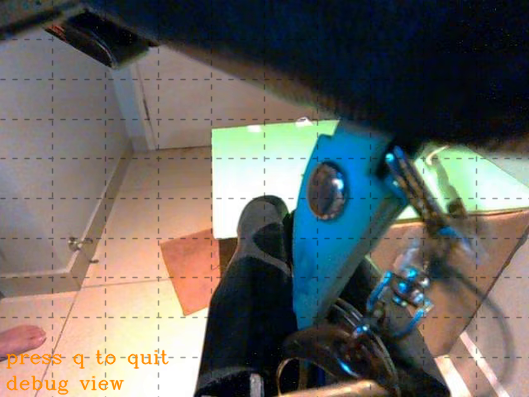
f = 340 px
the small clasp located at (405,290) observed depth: 68 millimeters
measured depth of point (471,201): 602 millimeters
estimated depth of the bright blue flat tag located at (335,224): 62 millimeters
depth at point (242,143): 849 millimeters
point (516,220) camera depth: 574 millimeters
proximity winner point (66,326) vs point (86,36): point (86,36)
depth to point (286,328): 60 millimeters
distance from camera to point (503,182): 641 millimeters
